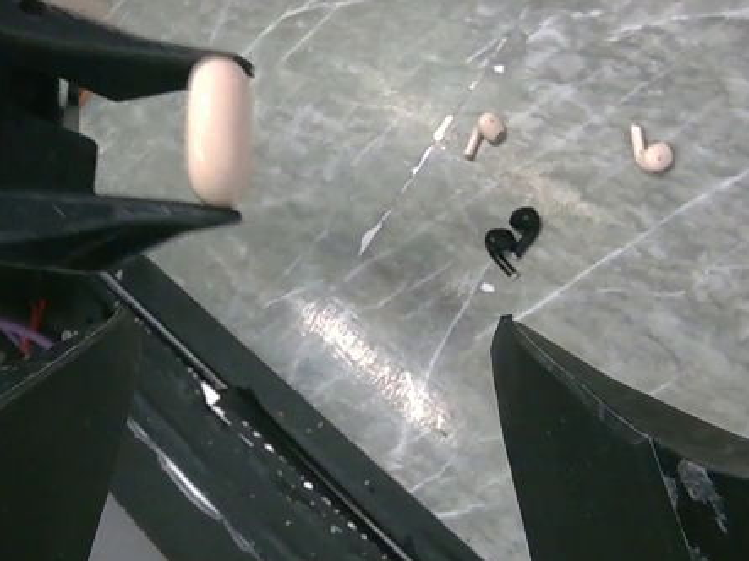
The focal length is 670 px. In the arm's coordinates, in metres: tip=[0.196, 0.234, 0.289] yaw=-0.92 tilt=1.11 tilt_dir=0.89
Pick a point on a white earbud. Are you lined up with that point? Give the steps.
White earbud: pixel (655, 157)
Where the gripper would land if it went straight down: (533, 359)
Error right in the picture: about 0.075 m
Error up in the picture: about 0.112 m
Picture right, in the arm's axes = (cos(yaw), sin(yaw)) = (cos(-0.92), sin(-0.92)) = (0.606, -0.796)
Picture up, in the arm's axes = (-sin(yaw), cos(yaw)) = (0.796, 0.606)
Move = error right * picture right + error up * picture up = 0.075 * (0.606, -0.796) + 0.112 * (0.796, 0.606) = (0.135, 0.008) m
Goal = tip + move = (0.196, 0.234) + (0.135, 0.008) = (0.331, 0.242) m
Length of the move = sqrt(0.135^2 + 0.008^2) = 0.135 m
Lined up (within 0.02 m)? 0.135 >= 0.02, so no
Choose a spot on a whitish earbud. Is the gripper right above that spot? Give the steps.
Whitish earbud: pixel (489, 129)
Where the gripper would land if it went straight down: (533, 359)
Error right in the picture: about -0.017 m
Error up in the picture: about 0.144 m
Picture right, in the arm's axes = (cos(yaw), sin(yaw)) = (cos(-0.92), sin(-0.92)) = (0.606, -0.796)
Picture up, in the arm's axes = (-sin(yaw), cos(yaw)) = (0.796, 0.606)
Move = error right * picture right + error up * picture up = -0.017 * (0.606, -0.796) + 0.144 * (0.796, 0.606) = (0.104, 0.101) m
Goal = tip + move = (0.196, 0.234) + (0.104, 0.101) = (0.300, 0.335) m
Length of the move = sqrt(0.104^2 + 0.101^2) = 0.145 m
Lined up (within 0.02 m)? 0.145 >= 0.02, so no
